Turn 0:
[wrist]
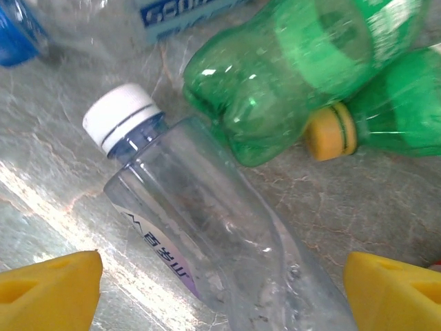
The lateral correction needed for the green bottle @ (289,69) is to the right.
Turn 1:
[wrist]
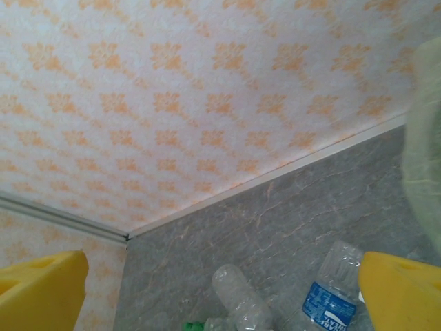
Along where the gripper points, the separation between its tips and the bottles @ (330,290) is 19 cm.
